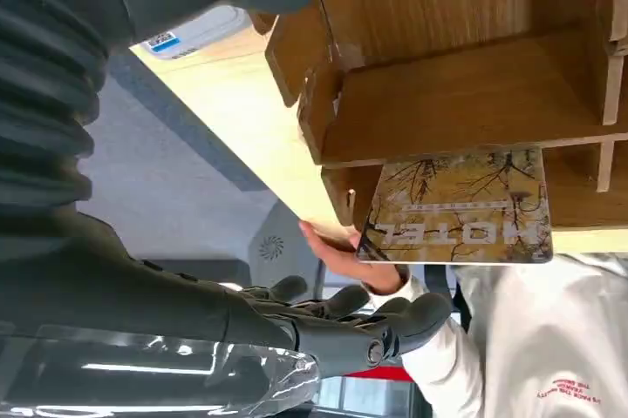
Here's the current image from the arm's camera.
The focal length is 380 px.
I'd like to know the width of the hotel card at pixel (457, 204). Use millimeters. 54 mm
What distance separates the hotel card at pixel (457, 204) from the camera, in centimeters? 11.7 cm
